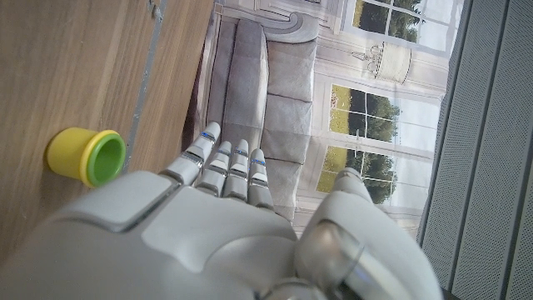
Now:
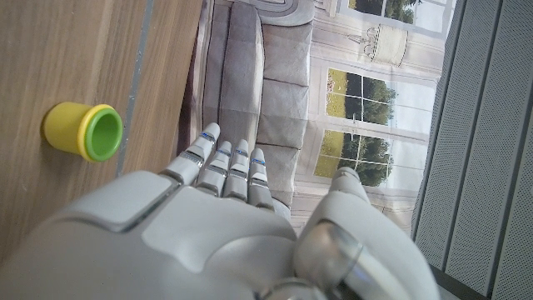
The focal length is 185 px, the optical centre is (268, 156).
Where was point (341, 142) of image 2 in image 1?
[344, 159]
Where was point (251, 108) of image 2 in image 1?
[254, 123]
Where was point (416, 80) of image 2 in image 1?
[420, 97]
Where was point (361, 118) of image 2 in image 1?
[364, 135]
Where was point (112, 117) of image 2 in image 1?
[116, 142]
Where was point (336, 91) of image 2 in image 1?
[339, 107]
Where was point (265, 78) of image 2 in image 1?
[269, 93]
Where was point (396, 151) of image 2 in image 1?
[400, 168]
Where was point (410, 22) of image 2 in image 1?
[414, 40]
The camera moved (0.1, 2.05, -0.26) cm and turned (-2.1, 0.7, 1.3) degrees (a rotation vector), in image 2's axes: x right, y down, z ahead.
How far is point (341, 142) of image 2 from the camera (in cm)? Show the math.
Same point in image 1: (344, 159)
Lens distortion: small
Without the rotation = (344, 159) rotated by (2.1, -0.7, -1.3) degrees = (341, 151)
Shift in y = 151 − 142 = 9 px, too small to triangulate
Depth by eye ≈ 58.1 cm
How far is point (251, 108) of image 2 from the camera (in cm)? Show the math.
Same point in image 1: (254, 123)
Lens distortion: small
Without the rotation = (254, 123) rotated by (2.1, -0.7, -1.3) degrees = (251, 116)
Shift in y = 116 − 108 = 8 px, too small to triangulate
Depth by eye ≈ 54.3 cm
